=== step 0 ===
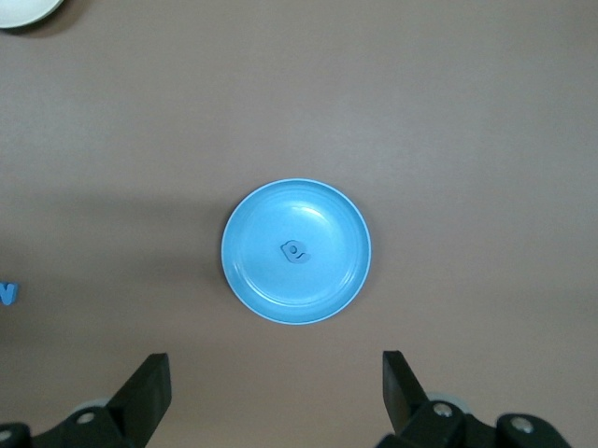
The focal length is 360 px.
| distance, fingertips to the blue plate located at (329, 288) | 34.2 cm |
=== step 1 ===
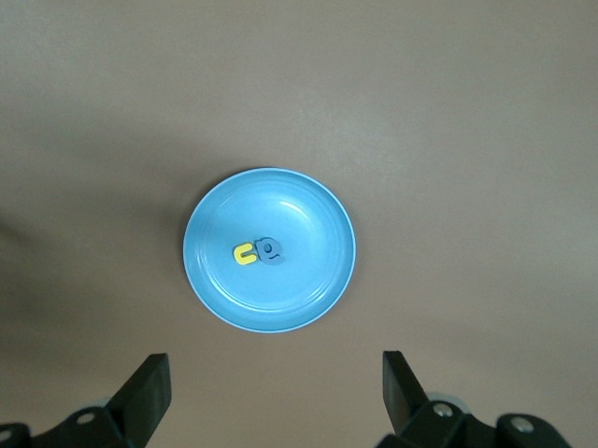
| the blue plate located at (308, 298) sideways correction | right by 2.3 cm |
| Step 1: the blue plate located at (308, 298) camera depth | 44.4 cm |
